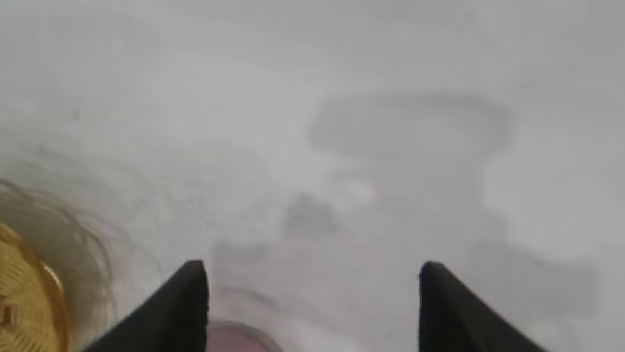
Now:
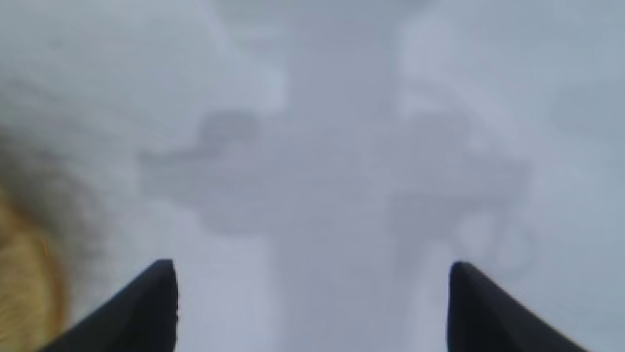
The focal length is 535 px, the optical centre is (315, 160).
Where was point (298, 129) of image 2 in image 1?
[278, 169]
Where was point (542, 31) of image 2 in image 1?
[493, 59]
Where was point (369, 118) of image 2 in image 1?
[341, 154]
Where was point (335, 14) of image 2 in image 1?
[303, 65]
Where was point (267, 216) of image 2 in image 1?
[254, 255]
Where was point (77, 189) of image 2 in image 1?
[89, 240]
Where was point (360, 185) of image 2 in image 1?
[339, 218]
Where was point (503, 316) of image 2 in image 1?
on the gripper
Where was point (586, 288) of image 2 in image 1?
[590, 315]
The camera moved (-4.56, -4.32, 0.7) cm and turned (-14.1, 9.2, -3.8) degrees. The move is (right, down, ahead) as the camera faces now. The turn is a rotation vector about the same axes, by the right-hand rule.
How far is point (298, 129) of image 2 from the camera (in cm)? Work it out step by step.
In image 1: (278, 169)
Lens distortion: small
Corrected for the turn = (278, 169) rotated by (14.1, -9.2, 3.8) degrees = (191, 28)
Parallax in x = 191 - 298 = -107 px
Pixels from centre = 191 - 315 = -124 px
Depth = (focal length * move right - pixels from centre * move ahead) / parallax = (535 * (-4.56) - (-124) * 0.7) / (-107) = (-2439.6 - (-86.8)) / (-107) = -2352.8 / (-107) = 22.0 cm
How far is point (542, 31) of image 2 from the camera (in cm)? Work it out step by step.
In image 1: (493, 59)
Lens distortion: small
Corrected for the turn = (493, 59) rotated by (14.1, -9.2, 3.8) degrees = (422, -70)
Parallax in x = 422 - 542 = -120 px
Pixels from centre = 422 - 315 = 107 px
Depth = (focal length * move right - pixels from centre * move ahead) / parallax = (535 * (-4.56) - 107 * 0.7) / (-120) = (-2439.6 - 74.9) / (-120) = -2514.5 / (-120) = 21.0 cm
